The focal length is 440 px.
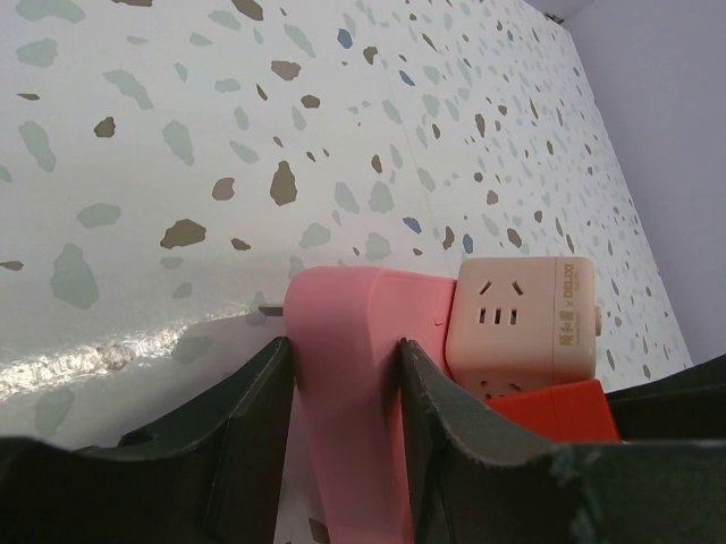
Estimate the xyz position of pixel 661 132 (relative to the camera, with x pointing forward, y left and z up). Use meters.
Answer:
(0.641, -0.428, 0.211)

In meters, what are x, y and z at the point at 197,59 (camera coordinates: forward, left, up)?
(0.200, 0.079, 0.099)

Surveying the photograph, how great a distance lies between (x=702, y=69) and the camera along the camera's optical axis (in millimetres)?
603

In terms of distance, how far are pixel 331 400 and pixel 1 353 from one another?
0.097 metres

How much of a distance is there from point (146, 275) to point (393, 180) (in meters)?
0.160

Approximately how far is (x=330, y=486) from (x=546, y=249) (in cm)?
31.5

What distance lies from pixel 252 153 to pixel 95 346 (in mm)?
108

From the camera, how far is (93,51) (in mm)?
168

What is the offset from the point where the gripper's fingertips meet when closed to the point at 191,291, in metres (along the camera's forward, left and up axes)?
(0.021, 0.060, 0.018)

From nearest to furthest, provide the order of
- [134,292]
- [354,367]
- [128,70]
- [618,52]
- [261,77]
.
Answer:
[354,367]
[134,292]
[128,70]
[261,77]
[618,52]

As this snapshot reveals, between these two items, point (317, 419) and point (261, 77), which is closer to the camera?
point (317, 419)

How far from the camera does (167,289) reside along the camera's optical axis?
163 mm

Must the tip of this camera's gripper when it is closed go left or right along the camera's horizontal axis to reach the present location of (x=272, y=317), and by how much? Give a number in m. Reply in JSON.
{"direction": "left", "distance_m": 0.034}

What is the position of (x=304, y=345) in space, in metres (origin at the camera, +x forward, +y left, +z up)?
(0.135, 0.020, -0.021)

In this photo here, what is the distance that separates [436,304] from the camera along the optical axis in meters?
0.179

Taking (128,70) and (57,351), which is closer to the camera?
(57,351)

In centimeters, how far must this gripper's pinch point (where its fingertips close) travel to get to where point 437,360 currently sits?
4.8

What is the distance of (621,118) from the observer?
26.50 inches

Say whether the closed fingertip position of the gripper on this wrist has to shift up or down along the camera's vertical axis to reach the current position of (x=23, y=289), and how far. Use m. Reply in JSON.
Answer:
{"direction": "up", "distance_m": 0.020}

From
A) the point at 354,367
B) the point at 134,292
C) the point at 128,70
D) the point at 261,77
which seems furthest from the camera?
the point at 261,77

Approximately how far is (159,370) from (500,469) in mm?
141

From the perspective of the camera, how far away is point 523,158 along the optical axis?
42.1cm

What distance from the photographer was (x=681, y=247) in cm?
64.1

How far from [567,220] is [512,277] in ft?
0.999

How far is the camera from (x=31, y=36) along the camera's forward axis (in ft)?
0.509

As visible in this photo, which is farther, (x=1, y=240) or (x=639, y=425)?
(x=639, y=425)

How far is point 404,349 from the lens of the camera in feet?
0.425
